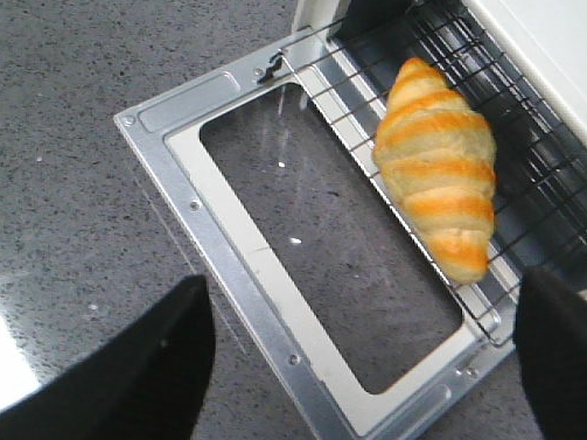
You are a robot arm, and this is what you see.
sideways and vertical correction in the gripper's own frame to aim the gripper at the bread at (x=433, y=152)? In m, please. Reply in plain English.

To line the gripper up with the bread at (x=433, y=152) in its own frame, it should move 0.041 m right and 0.050 m down.

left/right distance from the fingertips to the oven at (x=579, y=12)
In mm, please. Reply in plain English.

The off-center distance of the oven at (x=579, y=12) from the gripper centerline is 117 mm right.

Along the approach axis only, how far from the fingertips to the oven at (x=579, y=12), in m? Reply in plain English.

Ignoring sideways offset, the oven at (x=579, y=12) is ahead of the fingertips along the approach axis by 0.223 m.

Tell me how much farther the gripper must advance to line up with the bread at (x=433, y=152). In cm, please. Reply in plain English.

The forward offset of the bread at (x=433, y=152) from the gripper's fingertips along the tool axis is 23.1 cm.

